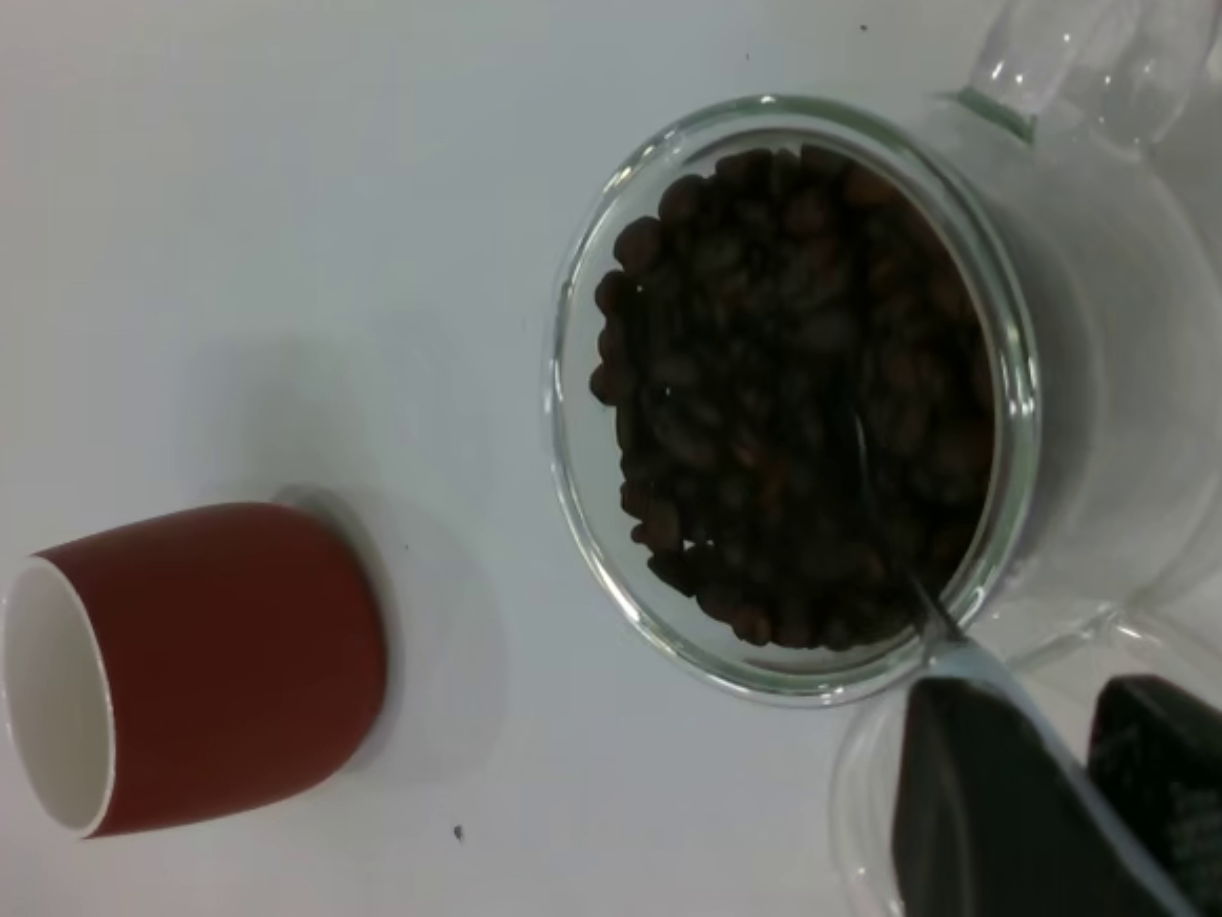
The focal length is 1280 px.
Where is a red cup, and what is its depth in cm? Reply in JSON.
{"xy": [196, 653], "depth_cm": 34.5}
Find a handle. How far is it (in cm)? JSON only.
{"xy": [1107, 28], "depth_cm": 22.0}
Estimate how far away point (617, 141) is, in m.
0.30
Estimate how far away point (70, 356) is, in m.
0.54
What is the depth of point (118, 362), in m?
0.51
